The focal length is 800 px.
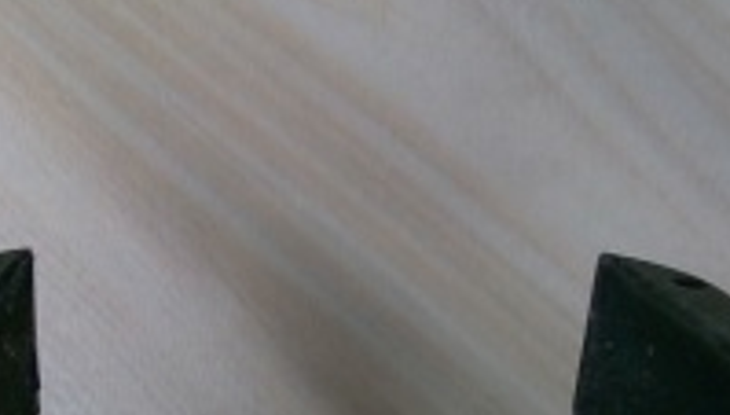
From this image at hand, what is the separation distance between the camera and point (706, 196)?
0.156 meters

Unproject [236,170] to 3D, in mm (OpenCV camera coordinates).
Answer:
(-24, -7, 150)

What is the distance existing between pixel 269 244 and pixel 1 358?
74 mm

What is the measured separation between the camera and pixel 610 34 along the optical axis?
0.155 metres

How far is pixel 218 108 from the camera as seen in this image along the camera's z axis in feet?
0.490

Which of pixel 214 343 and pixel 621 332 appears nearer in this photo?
pixel 621 332

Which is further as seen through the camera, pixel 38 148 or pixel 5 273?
pixel 38 148

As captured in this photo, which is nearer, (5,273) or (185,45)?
(5,273)

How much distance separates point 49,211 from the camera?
0.481 ft

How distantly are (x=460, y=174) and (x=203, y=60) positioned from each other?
52 mm

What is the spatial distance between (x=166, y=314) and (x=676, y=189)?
96 millimetres

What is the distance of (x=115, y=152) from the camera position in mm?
148

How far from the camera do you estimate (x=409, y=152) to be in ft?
0.499

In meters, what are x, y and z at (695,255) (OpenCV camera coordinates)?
(0.059, 0.009, 0.156)

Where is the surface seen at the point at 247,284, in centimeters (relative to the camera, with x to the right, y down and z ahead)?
(-2.2, 1.5, 15.0)

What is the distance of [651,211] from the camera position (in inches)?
6.11

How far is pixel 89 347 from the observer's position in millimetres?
147

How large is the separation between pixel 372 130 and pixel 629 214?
49 mm

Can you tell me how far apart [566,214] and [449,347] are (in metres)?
0.032

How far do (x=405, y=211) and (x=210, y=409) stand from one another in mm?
53

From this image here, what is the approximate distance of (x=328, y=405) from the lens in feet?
0.494
